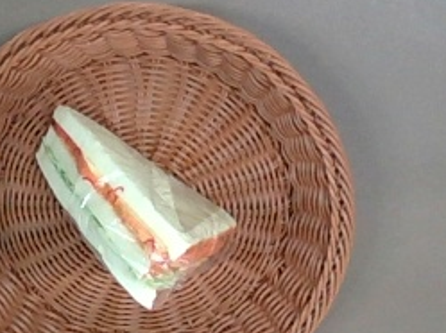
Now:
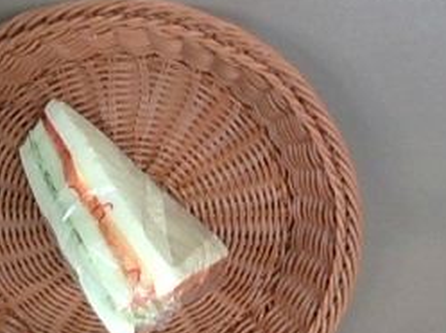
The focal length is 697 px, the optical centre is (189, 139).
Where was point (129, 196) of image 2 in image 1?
[137, 178]
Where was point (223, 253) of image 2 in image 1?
[230, 223]
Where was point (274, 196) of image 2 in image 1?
[271, 166]
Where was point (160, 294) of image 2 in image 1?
[174, 257]
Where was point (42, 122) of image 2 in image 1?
[52, 127]
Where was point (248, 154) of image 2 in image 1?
[241, 132]
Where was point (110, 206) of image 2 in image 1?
[120, 189]
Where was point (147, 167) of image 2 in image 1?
[152, 155]
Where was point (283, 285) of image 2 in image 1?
[291, 247]
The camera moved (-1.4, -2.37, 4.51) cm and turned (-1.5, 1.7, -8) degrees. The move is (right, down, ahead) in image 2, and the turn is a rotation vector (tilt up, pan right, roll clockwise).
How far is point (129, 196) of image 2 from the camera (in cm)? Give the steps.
Same point in image 1: (137, 178)
Lens distortion: small
Without the rotation = (137, 178) rotated by (1.5, -1.7, 8) degrees = (113, 151)
Disparity in y = 151 − 196 = -45 px
Pixels from centre = 151 − 139 = 12 px
Depth = (focal length × move down − pixels from centre × move ahead) / disparity = (697 × (-2.37) − 12 × 4.51) / (-45) = (-1651.89 − 54.12) / (-45) = -1706.01 / (-45) = 37.9 cm
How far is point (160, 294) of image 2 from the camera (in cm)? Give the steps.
Same point in image 1: (174, 257)
Lens distortion: small
Without the rotation = (174, 257) rotated by (1.5, -1.7, 8) degrees = (138, 234)
Disparity in y = 234 − 294 = -60 px
Pixels from centre = 234 − 139 = 95 px
Depth = (focal length × move down − pixels from centre × move ahead) / disparity = (697 × (-2.37) − 95 × 4.51) / (-60) = (-1651.89 − 428.45) / (-60) = -2080.34 / (-60) = 34.7 cm
